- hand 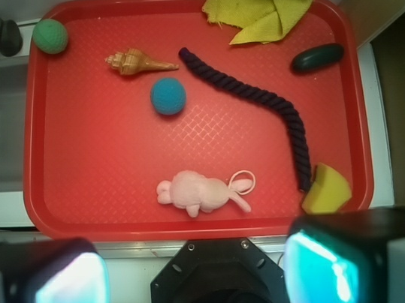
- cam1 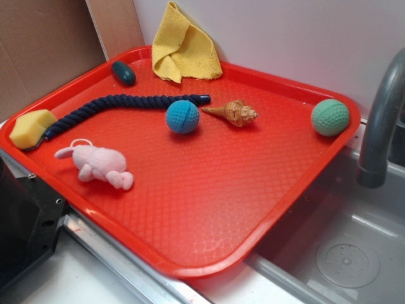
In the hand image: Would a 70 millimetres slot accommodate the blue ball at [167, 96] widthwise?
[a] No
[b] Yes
b
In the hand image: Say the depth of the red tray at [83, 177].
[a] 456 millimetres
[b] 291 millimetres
b
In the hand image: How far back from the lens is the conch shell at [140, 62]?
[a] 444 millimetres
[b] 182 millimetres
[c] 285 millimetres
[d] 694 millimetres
c
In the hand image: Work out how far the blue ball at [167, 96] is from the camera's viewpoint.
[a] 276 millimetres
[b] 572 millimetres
a
